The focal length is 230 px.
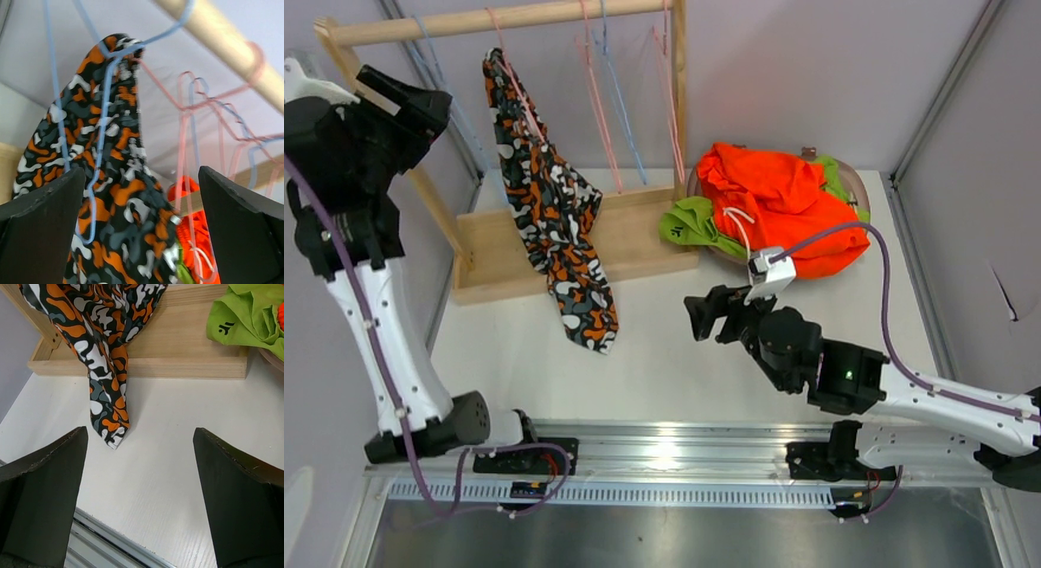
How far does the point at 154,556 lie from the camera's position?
36.0 cm

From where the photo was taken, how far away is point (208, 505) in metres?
0.127

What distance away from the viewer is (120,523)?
0.400 m

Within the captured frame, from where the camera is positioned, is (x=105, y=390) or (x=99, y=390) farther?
(x=99, y=390)

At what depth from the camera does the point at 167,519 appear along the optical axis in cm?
37.8

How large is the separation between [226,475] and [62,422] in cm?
50.2

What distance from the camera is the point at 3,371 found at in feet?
2.109

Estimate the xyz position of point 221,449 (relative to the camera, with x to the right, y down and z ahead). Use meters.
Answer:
(0.038, 0.011, 0.109)

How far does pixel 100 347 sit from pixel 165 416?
0.606 ft

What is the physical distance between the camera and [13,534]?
70 millimetres

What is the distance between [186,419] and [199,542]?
0.700 ft

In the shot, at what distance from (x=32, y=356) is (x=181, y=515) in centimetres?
55.9

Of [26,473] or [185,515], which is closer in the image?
[26,473]

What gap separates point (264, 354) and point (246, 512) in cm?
32.8

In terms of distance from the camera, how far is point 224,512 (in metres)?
0.105

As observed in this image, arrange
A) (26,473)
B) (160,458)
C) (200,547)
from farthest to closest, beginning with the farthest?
(160,458) → (200,547) → (26,473)

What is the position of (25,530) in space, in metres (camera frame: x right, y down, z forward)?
(-0.039, 0.035, 0.077)

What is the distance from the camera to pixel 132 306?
1.898 feet

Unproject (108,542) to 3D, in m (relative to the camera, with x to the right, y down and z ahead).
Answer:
(-0.057, 0.202, 0.393)

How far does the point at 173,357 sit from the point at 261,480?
46.6 cm

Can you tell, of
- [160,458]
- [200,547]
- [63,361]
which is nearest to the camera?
[200,547]

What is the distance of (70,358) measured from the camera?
2.095 feet

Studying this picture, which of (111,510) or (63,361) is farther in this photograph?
(63,361)
